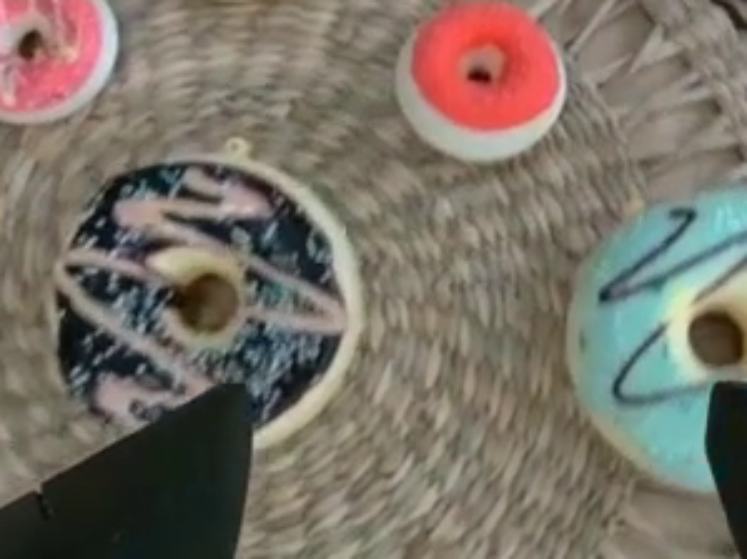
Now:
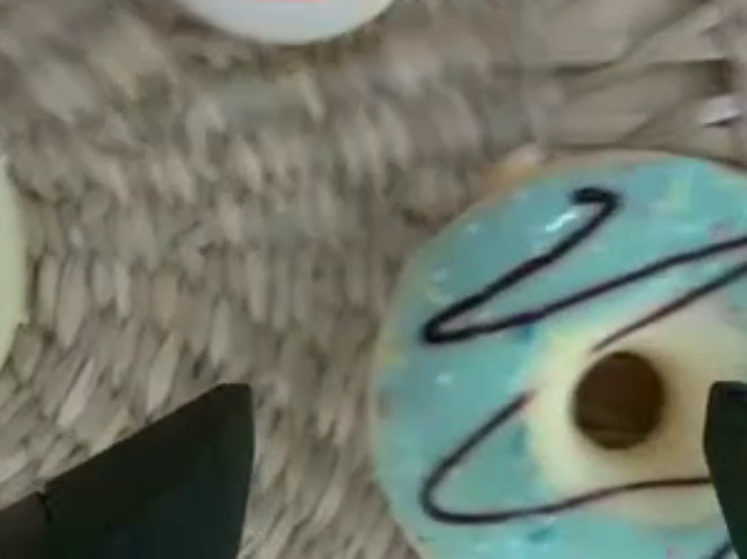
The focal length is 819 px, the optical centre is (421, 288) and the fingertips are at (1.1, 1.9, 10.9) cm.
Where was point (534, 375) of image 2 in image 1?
[667, 312]
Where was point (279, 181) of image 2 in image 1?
[490, 242]
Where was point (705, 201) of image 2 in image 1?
[744, 207]
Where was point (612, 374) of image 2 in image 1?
[706, 338]
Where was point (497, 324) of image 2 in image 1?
[641, 286]
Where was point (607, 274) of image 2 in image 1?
[698, 252]
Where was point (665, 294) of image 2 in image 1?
[734, 258]
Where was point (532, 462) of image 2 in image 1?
[674, 363]
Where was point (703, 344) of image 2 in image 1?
out of view
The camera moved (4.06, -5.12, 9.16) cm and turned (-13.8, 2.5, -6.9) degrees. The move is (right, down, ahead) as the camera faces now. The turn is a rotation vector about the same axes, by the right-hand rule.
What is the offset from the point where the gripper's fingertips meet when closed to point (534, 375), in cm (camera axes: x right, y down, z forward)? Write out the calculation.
Same point in image 1: (667, 312)
Lens distortion: small
With the camera's turn undone = (667, 312) rotated by (13.8, -2.5, 6.9) degrees = (640, 141)
Parallax in y = 141 − 375 = -234 px
Pixels from centre = 141 − 288 = -147 px
Depth = (focal length × move down − pixels from centre × move ahead) ÷ parallax = (819 × (-5.12) − (-147) × 9.16) ÷ (-234) = (-4193.28 − (-1346.52)) ÷ (-234) = -2846.76 ÷ (-234) = 12.2 cm
Right of the camera = (x − centre x) × depth ÷ focal length = (534 − 421) × 12.2 ÷ 819 = 1.7 cm
Down from the camera = (y − centre y) × depth ÷ focal length = (375 − 288) × 12.2 ÷ 819 = 1.3 cm
Offset = (right, down, depth) − fingertips = (1.7, 1.3, 12.2) − (1.1, 1.9, 10.9) = (0.6, -0.6, 1.3) cm
Between the fingers? maybe
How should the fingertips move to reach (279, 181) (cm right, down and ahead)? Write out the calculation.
Same point in image 1: (490, 242)
Lens distortion: small
With the camera's turn undone = (490, 242) rotated by (13.8, -2.5, 6.9) degrees = (474, 45)
Parallax in x = 474 − 279 = 195 px
Pixels from centre = 474 − 421 = 53 px
Depth = (focal length × move right − pixels from centre × move ahead) ÷ parallax = (819 × 4.06 − 53 × 9.16) ÷ 195 = (3325.14 − 485.48) ÷ 195 = 2839.66 ÷ 195 = 14.6 cm
Right of the camera = (x − centre x) × depth ÷ focal length = (279 − 421) × 14.6 ÷ 819 = -2.5 cm
Down from the camera = (y − centre y) × depth ÷ focal length = (181 − 288) × 14.6 ÷ 819 = -1.9 cm
Offset = (right, down, depth) − fingertips = (-2.5, -1.9, 14.6) − (1.1, 1.9, 10.9) = (-3.6, -3.8, 3.7) cm
Between the fingers? no
